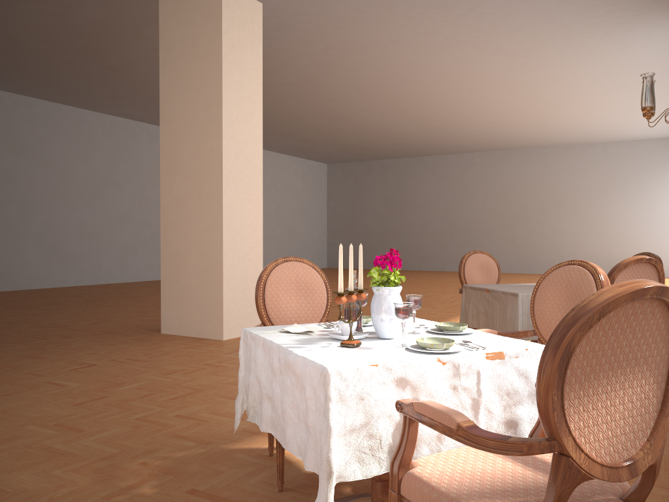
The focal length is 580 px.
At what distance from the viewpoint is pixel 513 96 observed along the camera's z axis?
11909mm

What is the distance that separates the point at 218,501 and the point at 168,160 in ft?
15.2

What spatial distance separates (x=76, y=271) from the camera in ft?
42.8

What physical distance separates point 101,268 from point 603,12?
37.3 feet

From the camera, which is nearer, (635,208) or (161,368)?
(161,368)

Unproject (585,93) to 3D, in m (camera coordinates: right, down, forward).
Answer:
(5.05, -3.31, 11.69)

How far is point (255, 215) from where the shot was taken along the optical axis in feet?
20.7

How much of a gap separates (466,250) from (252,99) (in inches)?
569

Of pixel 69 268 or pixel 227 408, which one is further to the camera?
pixel 69 268

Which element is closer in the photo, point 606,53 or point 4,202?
point 606,53

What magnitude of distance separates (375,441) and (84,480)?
152 centimetres

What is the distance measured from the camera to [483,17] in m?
7.73

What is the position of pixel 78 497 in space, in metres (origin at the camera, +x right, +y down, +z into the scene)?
(-1.01, 0.94, 2.28)

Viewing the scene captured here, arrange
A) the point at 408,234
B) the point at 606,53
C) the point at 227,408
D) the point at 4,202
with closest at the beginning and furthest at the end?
the point at 227,408, the point at 606,53, the point at 4,202, the point at 408,234

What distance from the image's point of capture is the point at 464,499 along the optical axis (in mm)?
1288

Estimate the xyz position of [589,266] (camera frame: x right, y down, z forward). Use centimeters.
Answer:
(104, 3, 235)

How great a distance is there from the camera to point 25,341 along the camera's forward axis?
5.81m

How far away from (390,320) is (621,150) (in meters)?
17.7

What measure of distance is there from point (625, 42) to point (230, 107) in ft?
20.7

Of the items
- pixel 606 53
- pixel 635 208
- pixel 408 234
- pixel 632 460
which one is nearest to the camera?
pixel 632 460

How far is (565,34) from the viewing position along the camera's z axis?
838 centimetres

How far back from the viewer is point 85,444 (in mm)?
2871

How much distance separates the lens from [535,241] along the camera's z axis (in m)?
18.4
